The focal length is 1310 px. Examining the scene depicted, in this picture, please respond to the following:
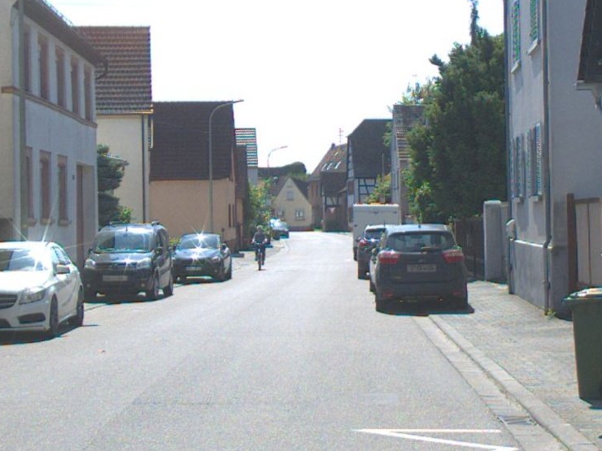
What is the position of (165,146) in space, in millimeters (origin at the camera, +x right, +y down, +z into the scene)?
(-8195, -4541, 79798)

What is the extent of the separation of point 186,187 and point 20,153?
162 feet

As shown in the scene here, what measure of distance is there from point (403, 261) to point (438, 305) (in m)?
2.17

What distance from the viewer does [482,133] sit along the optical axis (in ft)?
124

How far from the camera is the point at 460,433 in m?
9.98

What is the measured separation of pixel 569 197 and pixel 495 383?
8.70m

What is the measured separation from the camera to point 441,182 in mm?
38724

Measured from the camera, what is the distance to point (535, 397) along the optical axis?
11.8 m

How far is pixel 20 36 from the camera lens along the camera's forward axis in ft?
96.2

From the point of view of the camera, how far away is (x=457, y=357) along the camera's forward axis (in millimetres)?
16208

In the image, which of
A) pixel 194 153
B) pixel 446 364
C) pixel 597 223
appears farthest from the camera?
pixel 194 153

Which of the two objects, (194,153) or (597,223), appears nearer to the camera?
(597,223)

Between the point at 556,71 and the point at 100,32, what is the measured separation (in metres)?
43.6

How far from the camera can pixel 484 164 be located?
1477 inches

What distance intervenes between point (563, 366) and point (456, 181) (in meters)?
24.1

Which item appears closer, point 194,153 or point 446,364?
point 446,364

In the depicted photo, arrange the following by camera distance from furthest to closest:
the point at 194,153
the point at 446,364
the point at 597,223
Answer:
the point at 194,153 > the point at 597,223 > the point at 446,364

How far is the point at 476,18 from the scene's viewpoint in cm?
4437

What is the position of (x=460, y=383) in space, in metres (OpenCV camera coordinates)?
(1.62, 1.52, 13.26)

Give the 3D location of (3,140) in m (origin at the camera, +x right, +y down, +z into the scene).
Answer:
(-6.65, -1.82, 29.57)

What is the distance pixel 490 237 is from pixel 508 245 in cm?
587

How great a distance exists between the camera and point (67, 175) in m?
35.2
